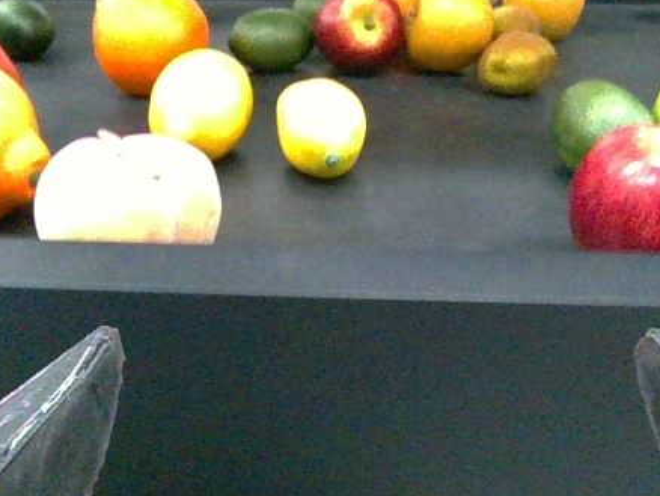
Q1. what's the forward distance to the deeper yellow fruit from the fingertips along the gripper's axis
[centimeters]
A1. 28.5 cm

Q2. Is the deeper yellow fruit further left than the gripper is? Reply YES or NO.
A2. YES

